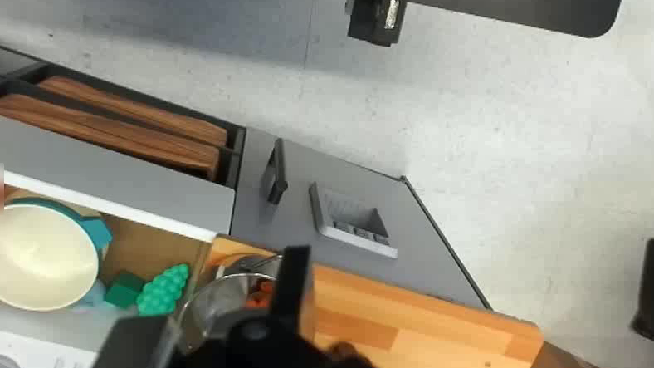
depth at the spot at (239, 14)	115 centimetres
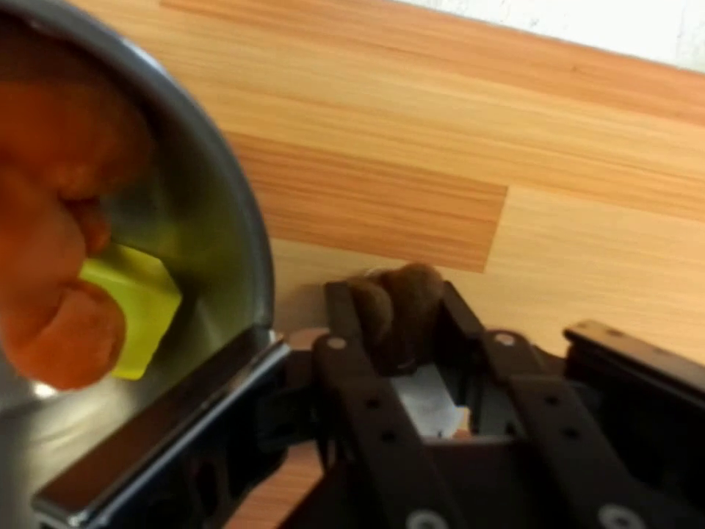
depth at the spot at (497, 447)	10 centimetres
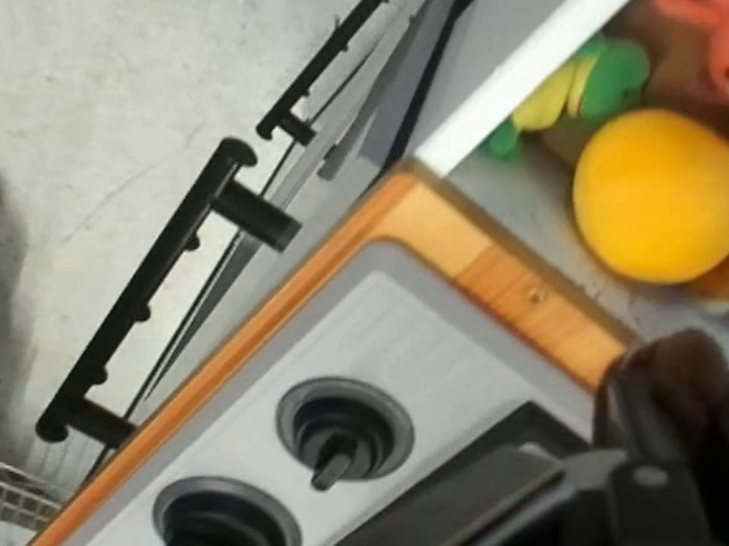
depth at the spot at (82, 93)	102 centimetres
